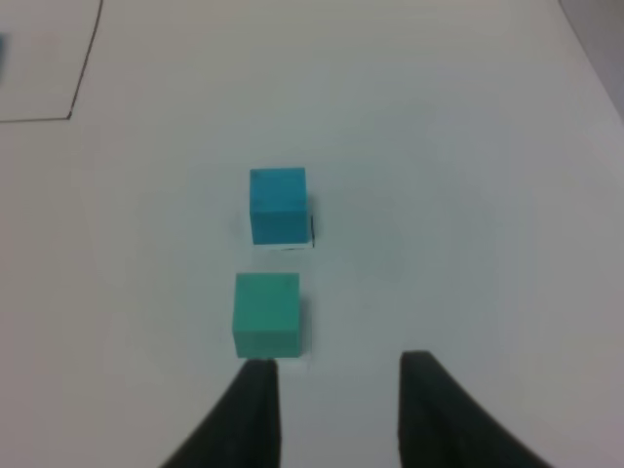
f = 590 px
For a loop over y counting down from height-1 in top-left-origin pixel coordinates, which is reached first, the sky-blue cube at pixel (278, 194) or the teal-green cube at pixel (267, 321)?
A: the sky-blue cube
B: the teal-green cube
B
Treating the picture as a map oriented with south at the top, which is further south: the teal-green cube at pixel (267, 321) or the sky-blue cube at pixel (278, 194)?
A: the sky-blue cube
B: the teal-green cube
A
